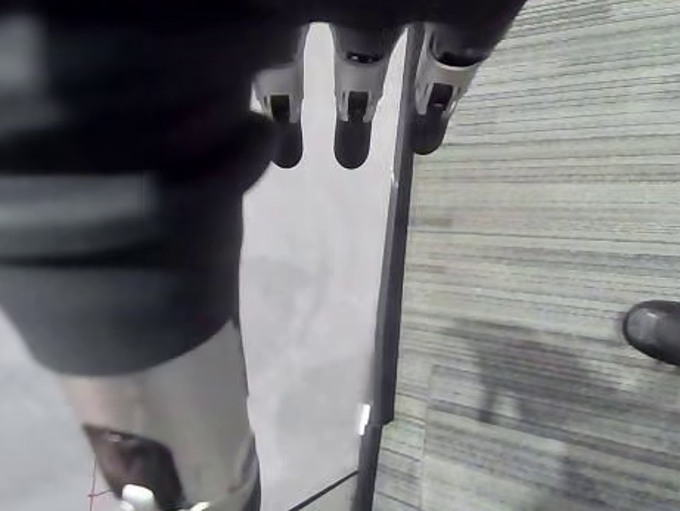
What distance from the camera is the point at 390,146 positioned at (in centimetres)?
71.8

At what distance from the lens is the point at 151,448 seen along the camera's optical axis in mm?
76

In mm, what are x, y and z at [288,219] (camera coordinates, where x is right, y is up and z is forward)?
(-58, 40, 494)

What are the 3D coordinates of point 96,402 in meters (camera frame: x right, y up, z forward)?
(-0.039, -0.024, 0.069)

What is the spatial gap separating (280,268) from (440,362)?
338mm

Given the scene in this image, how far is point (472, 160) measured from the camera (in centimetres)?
72.1

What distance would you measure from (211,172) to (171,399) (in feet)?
0.130

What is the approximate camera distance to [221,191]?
0.060 metres

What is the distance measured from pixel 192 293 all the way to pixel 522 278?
65.1 centimetres

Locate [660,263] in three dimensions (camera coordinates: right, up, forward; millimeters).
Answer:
(400, -10, 572)

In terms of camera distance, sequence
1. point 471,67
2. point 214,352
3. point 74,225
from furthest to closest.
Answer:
point 471,67, point 214,352, point 74,225

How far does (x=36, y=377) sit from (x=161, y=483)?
0.250 meters

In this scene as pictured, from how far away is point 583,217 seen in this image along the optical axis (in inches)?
24.56

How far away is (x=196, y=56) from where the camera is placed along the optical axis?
0.048 m

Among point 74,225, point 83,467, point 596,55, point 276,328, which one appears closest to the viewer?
point 74,225

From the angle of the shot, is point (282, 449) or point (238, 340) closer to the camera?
point (238, 340)

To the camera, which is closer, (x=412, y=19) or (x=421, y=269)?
(x=412, y=19)

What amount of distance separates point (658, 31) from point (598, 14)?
0.280 ft

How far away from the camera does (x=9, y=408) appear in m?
0.258

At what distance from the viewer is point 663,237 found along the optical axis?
22.63 inches

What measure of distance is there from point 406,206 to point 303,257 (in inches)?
12.12

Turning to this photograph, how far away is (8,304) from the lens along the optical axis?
59mm

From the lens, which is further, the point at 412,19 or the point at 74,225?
the point at 412,19
